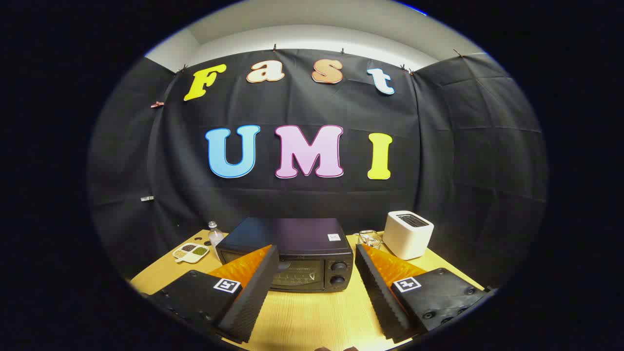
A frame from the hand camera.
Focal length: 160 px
Operator: How far back is the white divided dish at <191, 252> relative to the black box-shaped toaster oven at <292, 253>, as seen by the camera?
Robot: Roughly 14.1 cm.
Operator: Of the two, pixel <379, 257> and the white pop-up toaster at <407, 234>, which one is farther back?
Robot: The white pop-up toaster at <407, 234>.
Operator: Guess how far pixel <354, 74> is from the lens.
Robot: Roughly 80.1 cm.
